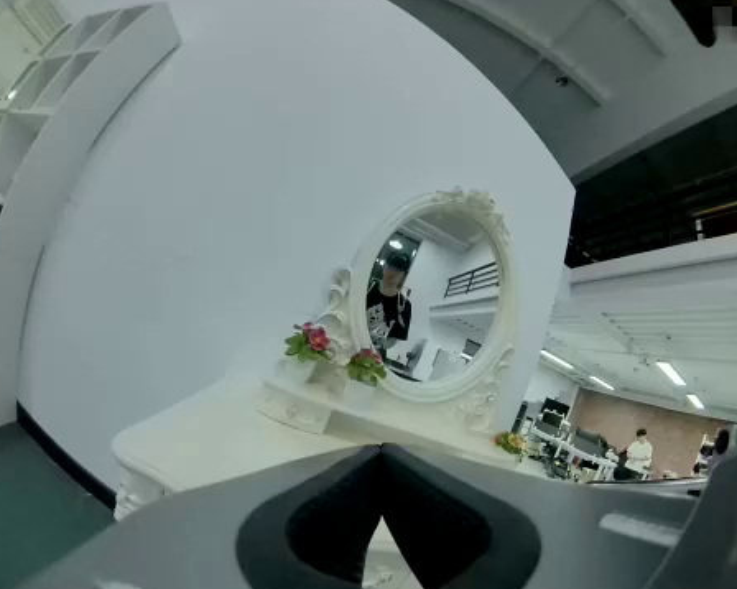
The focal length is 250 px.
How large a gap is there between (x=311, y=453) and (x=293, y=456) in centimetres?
3.8

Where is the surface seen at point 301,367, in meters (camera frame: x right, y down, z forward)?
(-0.142, 0.152, 0.499)

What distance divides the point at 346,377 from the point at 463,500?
52.1cm

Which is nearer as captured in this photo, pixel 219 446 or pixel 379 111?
pixel 219 446

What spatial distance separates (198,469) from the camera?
24.6cm

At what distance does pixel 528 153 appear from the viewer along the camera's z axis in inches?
29.73

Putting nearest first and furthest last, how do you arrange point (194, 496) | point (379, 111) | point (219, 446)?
point (194, 496)
point (219, 446)
point (379, 111)

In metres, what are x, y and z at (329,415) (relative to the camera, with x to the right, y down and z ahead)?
(-0.080, 0.240, 0.457)

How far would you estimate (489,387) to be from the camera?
0.614m

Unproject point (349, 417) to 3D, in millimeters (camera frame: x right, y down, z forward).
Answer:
(-41, 248, 465)

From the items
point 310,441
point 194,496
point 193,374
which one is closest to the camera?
point 194,496

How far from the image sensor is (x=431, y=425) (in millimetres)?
570

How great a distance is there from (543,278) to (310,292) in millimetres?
736

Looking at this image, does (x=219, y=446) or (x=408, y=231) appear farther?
(x=408, y=231)

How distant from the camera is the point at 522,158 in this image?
747mm

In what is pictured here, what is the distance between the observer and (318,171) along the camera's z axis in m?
0.633

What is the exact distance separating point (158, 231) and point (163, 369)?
0.357 metres

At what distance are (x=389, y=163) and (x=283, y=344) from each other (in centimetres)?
56.3

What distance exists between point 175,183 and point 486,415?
3.507 feet

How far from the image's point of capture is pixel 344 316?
0.580 meters

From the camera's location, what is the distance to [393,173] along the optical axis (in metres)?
0.668

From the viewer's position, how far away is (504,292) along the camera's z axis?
665mm

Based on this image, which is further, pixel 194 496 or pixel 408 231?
pixel 408 231
